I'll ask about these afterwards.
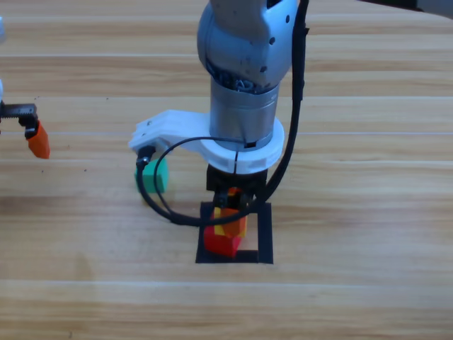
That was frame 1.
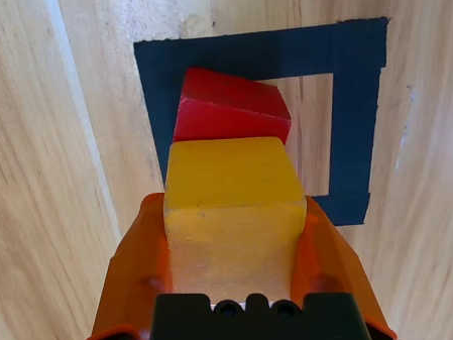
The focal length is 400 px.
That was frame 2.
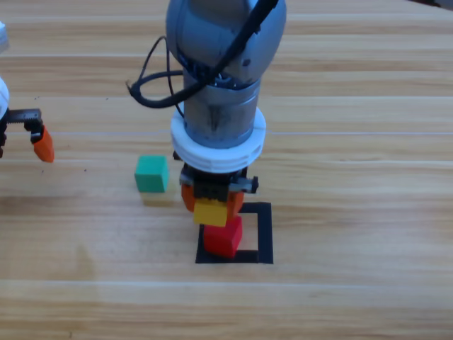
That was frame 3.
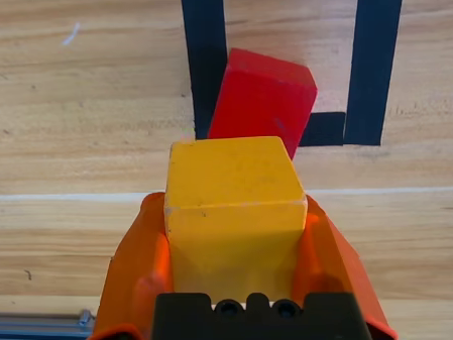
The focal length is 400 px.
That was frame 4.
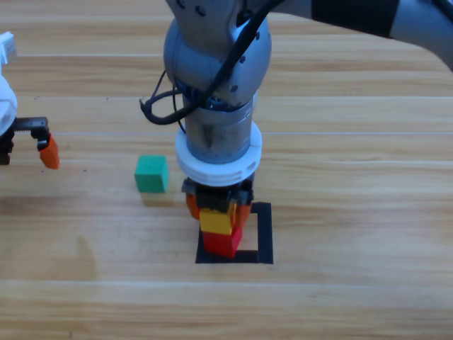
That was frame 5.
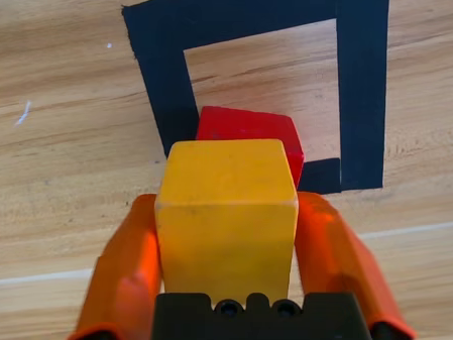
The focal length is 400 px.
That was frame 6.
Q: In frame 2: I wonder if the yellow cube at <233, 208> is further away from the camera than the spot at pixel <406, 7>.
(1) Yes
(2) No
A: 2
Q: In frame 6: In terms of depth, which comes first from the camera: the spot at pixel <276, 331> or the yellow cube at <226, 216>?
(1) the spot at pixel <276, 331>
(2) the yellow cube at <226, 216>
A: 1
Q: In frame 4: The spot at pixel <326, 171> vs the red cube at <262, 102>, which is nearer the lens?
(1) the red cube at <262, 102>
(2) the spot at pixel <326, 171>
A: 1
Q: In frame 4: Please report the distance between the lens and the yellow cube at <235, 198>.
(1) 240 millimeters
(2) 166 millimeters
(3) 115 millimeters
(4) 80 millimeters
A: 3
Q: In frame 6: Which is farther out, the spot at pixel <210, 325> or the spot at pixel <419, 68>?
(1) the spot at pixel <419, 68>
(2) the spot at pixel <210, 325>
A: 1
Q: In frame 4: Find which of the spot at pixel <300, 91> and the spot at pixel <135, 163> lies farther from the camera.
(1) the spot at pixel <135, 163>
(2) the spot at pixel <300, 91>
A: 1
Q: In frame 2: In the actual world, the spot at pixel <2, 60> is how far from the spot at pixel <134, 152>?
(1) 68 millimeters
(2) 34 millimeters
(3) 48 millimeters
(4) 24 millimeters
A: 1
